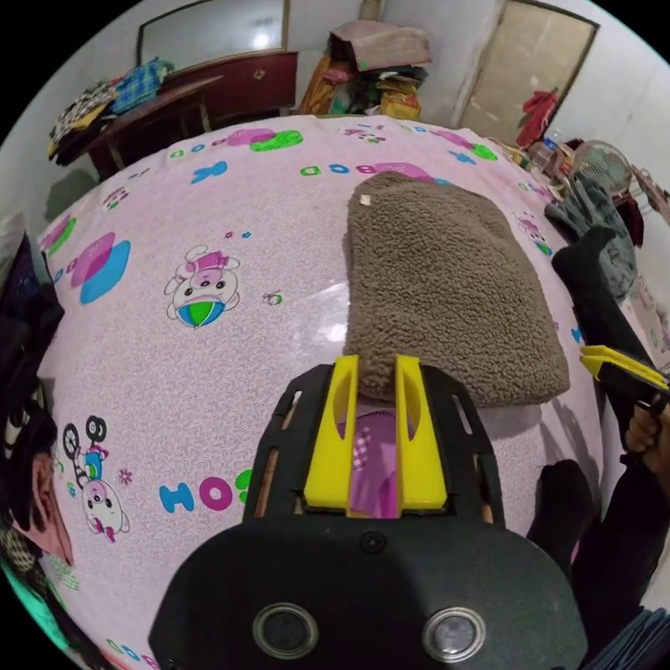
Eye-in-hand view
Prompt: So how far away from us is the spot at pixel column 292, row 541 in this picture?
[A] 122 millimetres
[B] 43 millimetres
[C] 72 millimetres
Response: [B] 43 millimetres

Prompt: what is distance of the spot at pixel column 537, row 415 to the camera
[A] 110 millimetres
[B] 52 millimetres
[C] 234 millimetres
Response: [C] 234 millimetres

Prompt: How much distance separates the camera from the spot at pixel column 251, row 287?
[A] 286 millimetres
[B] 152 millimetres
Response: [A] 286 millimetres

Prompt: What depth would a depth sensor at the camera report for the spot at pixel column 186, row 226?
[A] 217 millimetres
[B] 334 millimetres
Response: [B] 334 millimetres

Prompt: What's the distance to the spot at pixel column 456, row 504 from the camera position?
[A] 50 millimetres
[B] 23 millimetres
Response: [A] 50 millimetres

